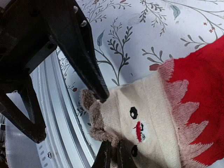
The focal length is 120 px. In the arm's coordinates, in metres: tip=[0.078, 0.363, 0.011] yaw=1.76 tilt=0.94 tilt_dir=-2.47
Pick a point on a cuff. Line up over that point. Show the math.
Cuff: pixel (146, 118)
Where the gripper would land: (118, 143)
Error right in the image ≈ 0.032 m
Error up in the image ≈ 0.020 m
Image right, in the arm's axes = (cos(yaw), sin(yaw)) = (cos(1.76), sin(1.76)) = (-0.188, 0.982)
Image up, in the arm's axes = (-sin(yaw), cos(yaw)) = (-0.982, -0.188)
Move = error right × image right + error up × image up = 0.032 × (-0.188, 0.982) + 0.020 × (-0.982, -0.188) = (-0.026, 0.028) m
Target = tip + move = (0.078, 0.363) + (-0.026, 0.028) = (0.052, 0.391) m
Distance to move = √((-0.026)² + 0.028²) = 0.038 m
Lined up before moving (within 0.02 m)? 0.038 ≥ 0.02, so no
